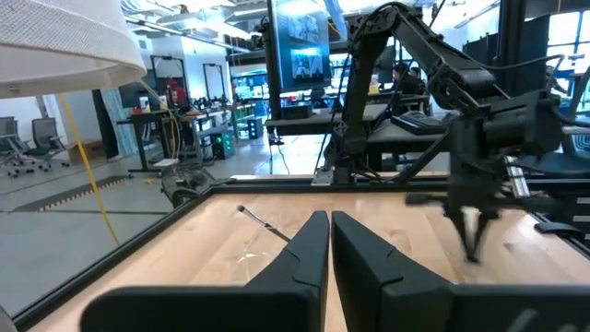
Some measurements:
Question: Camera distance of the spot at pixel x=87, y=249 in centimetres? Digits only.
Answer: 241

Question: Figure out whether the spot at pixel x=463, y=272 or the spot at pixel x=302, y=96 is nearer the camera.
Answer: spot at pixel x=463, y=272

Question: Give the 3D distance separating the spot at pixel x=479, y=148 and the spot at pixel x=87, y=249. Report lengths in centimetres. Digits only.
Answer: 289

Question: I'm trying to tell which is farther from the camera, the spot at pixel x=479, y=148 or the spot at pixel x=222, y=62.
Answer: spot at pixel x=222, y=62

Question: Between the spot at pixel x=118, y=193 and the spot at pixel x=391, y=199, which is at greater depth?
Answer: spot at pixel x=118, y=193

